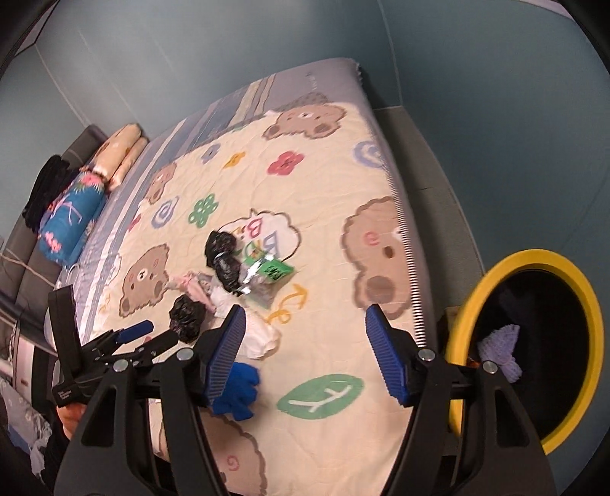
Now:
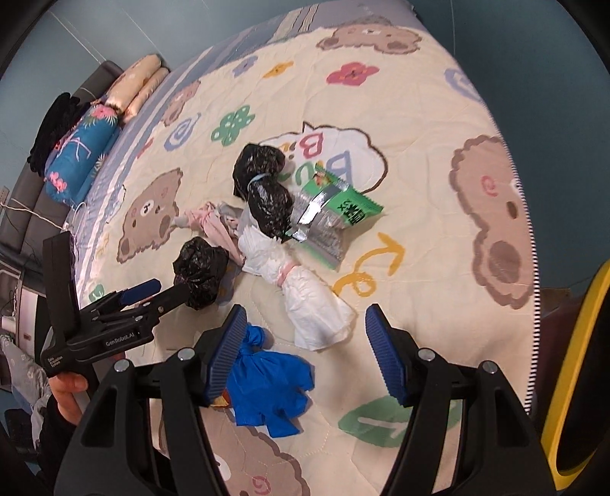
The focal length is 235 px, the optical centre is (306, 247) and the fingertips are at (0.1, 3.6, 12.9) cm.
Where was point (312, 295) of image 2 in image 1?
[252, 323]
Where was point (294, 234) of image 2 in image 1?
[242, 289]
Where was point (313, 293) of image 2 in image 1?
[253, 322]
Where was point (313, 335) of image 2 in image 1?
[256, 349]
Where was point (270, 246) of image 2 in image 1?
[228, 298]
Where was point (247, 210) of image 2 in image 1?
[215, 276]
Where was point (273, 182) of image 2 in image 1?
[229, 257]
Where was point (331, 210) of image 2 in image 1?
[260, 273]
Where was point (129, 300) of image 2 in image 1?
[126, 339]
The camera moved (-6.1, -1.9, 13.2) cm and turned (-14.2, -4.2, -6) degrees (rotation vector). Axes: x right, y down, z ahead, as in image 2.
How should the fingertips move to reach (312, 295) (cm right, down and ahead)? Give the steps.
Match in image 1: (252, 323)
Lens distortion: too large to triangulate
Estimated depth ≈ 18.5 cm
Right of the camera = (x - centre x) * depth / focal length = (312 - 306) * 18.5 / 235 = 0.5 cm
Down from the camera = (y - centre y) * depth / focal length = (295 - 247) * 18.5 / 235 = 3.8 cm
Offset = (right, down, depth) - fingertips = (0.5, 3.8, 18.5) - (0.1, 3.6, 12.9) = (0.4, 0.2, 5.6) cm
Between the fingers? no
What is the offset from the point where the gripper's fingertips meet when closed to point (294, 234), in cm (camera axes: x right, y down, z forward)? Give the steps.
Match in image 1: (242, 289)
Lens distortion: too large to triangulate
Estimated depth ≈ 21.7 cm
Right of the camera = (x - centre x) * depth / focal length = (294 - 306) * 21.7 / 235 = -1.1 cm
Down from the camera = (y - centre y) * depth / focal length = (234 - 247) * 21.7 / 235 = -1.2 cm
Offset = (right, down, depth) - fingertips = (-1.1, -1.2, 21.7) - (0.1, 3.6, 12.9) = (-1.2, -4.8, 8.8) cm
Between the fingers? no
